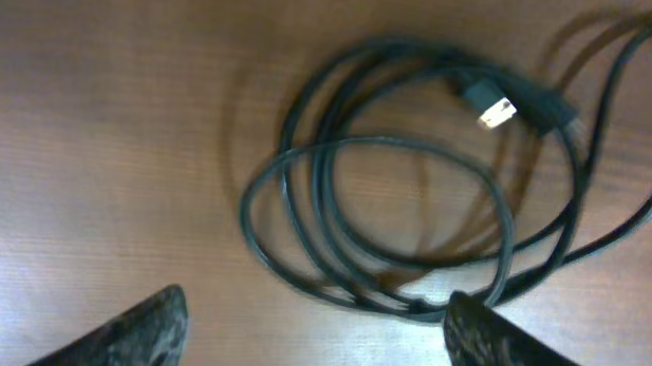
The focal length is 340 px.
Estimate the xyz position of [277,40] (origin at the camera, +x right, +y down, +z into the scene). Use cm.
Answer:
(-2.2, -6.5, 15.6)

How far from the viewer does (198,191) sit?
0.529ft

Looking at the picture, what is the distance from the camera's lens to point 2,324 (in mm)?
153

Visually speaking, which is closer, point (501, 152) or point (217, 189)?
point (217, 189)

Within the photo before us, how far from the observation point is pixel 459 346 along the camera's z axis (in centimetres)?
8.8

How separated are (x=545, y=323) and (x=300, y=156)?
0.686 feet

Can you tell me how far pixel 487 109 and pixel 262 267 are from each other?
14.5 centimetres

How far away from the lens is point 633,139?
21.8 cm

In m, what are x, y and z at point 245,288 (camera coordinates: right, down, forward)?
(-0.042, 0.055, 0.177)

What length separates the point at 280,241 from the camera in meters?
0.176

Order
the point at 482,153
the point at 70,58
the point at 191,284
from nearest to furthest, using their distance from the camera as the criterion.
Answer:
1. the point at 70,58
2. the point at 191,284
3. the point at 482,153

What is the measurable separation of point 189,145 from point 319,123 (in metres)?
0.062

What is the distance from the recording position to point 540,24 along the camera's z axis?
186 millimetres

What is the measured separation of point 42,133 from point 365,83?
144 mm

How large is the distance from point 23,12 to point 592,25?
0.276m

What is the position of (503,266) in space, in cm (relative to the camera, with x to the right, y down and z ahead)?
(10.7, 5.0, 20.7)

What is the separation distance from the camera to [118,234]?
157 millimetres

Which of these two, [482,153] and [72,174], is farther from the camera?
[482,153]

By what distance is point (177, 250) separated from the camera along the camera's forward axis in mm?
165

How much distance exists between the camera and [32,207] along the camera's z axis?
0.146 metres

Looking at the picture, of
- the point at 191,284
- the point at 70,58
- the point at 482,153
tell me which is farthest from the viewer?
the point at 482,153

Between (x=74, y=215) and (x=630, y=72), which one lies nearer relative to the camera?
(x=74, y=215)
